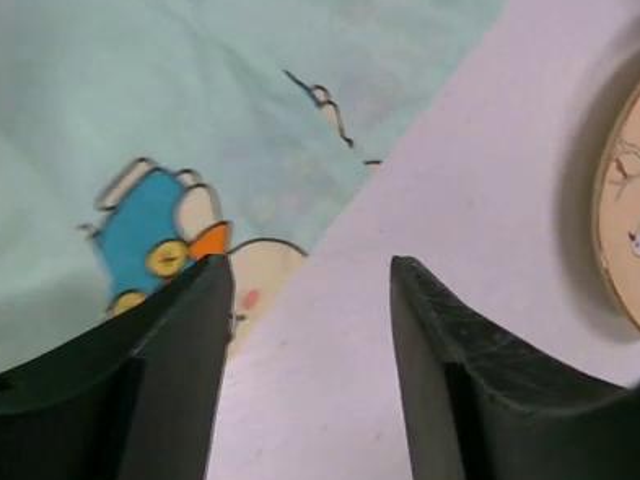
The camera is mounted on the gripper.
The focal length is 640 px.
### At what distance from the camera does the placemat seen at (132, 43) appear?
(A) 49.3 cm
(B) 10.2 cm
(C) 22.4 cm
(C)

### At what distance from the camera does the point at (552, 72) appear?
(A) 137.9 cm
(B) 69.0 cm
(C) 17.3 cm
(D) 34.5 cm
(D)

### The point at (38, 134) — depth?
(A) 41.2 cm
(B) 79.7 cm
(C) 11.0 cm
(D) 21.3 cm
(D)

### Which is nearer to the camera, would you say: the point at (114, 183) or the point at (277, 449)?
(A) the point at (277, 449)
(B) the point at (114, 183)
(B)

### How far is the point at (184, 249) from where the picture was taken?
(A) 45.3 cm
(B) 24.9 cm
(B)

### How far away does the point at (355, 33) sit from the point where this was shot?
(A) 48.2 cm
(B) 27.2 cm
(B)

